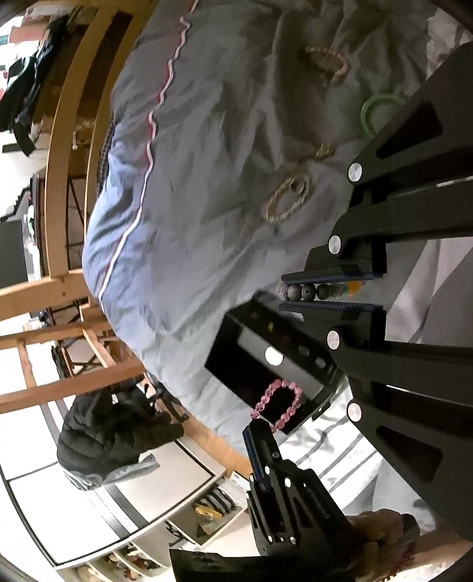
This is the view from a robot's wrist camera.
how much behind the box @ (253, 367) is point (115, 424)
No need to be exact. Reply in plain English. About 641 millimeters.
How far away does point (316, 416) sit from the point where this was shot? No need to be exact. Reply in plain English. Its depth is about 281 millimeters.
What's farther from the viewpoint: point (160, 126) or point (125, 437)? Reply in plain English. That's point (125, 437).
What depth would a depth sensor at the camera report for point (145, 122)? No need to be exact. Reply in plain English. Roughly 350 millimeters.
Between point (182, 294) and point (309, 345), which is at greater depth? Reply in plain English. It would be point (182, 294).
